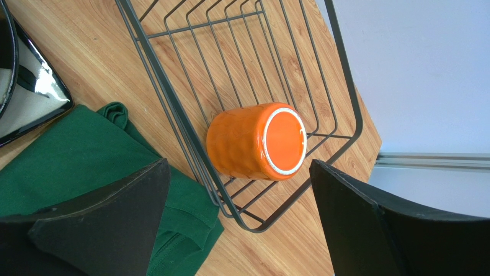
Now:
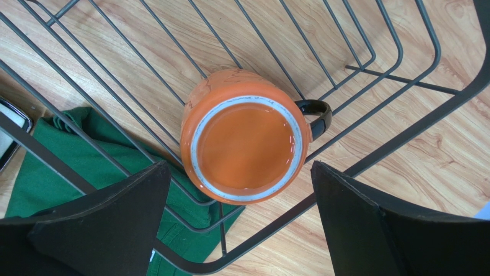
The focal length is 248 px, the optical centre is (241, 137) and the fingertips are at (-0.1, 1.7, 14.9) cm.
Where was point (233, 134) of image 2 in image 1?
[280, 130]
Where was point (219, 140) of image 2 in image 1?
[273, 131]
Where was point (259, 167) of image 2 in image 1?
[288, 154]
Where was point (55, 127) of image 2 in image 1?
[101, 114]
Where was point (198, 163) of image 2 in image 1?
[265, 142]
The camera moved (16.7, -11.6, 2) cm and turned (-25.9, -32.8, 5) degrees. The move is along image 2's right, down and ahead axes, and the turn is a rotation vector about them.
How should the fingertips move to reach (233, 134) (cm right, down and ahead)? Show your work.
In image 1: (280, 130)
Lens distortion: small
Corrected for the turn = (280, 130) rotated by (25.9, 32.8, -5) degrees = (481, -37)
Parallax in x = 481 - 233 = 248 px
Pixels from centre = 481 - 241 = 240 px
Depth = (focal length * move right - pixels from centre * move ahead) / parallax = (248 * 16.7 - 240 * 2) / 248 = (4141.6 - 480) / 248 = 3661.6 / 248 = 14.8 cm
Right of the camera = (x - centre x) * depth / focal length = (233 - 241) * 14.8 / 248 = -0.5 cm
Down from the camera = (y - centre y) * depth / focal length = (134 - 137) * 14.8 / 248 = -0.2 cm
Offset = (right, down, depth) - fingertips = (-0.5, -0.2, 14.8) - (-0.1, 1.7, 14.9) = (-0.4, -1.9, -0.1) cm
Would the fingertips close on that exact spot? maybe
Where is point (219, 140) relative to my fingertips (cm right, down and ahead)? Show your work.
In image 1: (273, 131)
Lens distortion: small
Corrected for the turn = (273, 131) rotated by (25.9, 32.8, -5) degrees = (467, -31)
Parallax in x = 467 - 219 = 248 px
Pixels from centre = 467 - 241 = 226 px
Depth = (focal length * move right - pixels from centre * move ahead) / parallax = (248 * 16.7 - 226 * 2) / 248 = (4141.6 - 452) / 248 = 3689.6 / 248 = 14.9 cm
Right of the camera = (x - centre x) * depth / focal length = (219 - 241) * 14.9 / 248 = -1.3 cm
Down from the camera = (y - centre y) * depth / focal length = (140 - 137) * 14.9 / 248 = 0.2 cm
Offset = (right, down, depth) - fingertips = (-1.3, 0.2, 14.9) - (-0.1, 1.7, 14.9) = (-1.2, -1.5, 0.0) cm
Would the fingertips close on that exact spot? maybe
